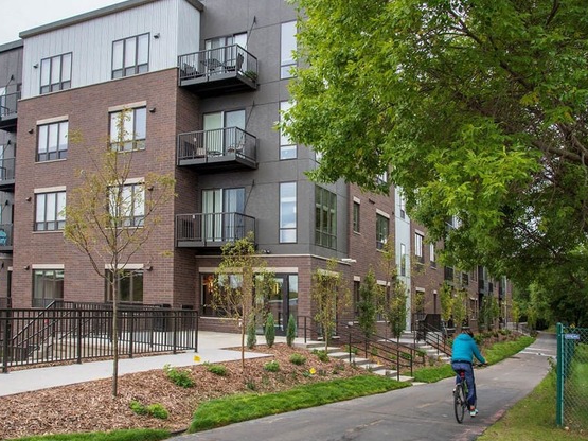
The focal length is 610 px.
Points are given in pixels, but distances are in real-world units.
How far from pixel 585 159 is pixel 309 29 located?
583 centimetres

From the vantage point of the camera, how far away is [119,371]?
1235 cm

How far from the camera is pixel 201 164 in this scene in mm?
24811

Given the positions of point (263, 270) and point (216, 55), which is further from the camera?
point (216, 55)

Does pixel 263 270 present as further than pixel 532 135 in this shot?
Yes

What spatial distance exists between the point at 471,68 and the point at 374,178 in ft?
12.6

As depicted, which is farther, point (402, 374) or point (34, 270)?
point (34, 270)

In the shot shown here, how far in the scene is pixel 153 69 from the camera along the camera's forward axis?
2588 cm

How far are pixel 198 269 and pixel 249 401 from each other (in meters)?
14.0

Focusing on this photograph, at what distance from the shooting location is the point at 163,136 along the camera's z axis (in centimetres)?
2509

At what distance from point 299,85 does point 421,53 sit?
155 inches

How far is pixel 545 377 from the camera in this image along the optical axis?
21.3 m

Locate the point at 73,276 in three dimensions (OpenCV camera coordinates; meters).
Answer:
(-9.64, 2.43, 26.84)

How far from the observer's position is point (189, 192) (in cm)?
2544

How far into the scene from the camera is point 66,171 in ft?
90.9

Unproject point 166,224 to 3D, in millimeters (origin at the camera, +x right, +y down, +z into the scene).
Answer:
(-5096, 149, 24572)

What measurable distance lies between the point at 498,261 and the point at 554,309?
34370mm

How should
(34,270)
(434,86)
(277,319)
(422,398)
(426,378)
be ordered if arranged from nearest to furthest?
(434,86)
(422,398)
(426,378)
(277,319)
(34,270)

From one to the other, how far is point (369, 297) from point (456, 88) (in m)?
14.2

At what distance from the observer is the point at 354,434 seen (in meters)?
10.0

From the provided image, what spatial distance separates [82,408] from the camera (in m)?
9.61

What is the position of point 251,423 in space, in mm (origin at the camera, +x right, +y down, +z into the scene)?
(-740, 3544, 10694)

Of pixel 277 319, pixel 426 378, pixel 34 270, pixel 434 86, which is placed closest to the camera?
pixel 434 86
